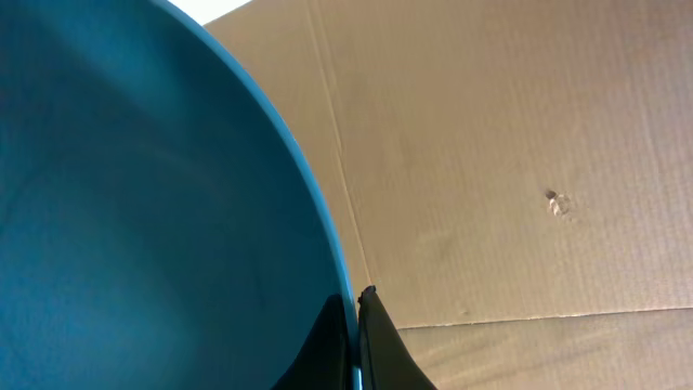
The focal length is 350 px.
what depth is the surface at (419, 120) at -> 35.5 cm
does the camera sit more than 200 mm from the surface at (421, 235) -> Yep
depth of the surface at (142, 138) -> 12.7 cm
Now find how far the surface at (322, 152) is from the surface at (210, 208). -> 28.4 cm
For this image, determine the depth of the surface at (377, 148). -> 37.7 cm
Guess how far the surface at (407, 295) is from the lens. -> 38.4 cm
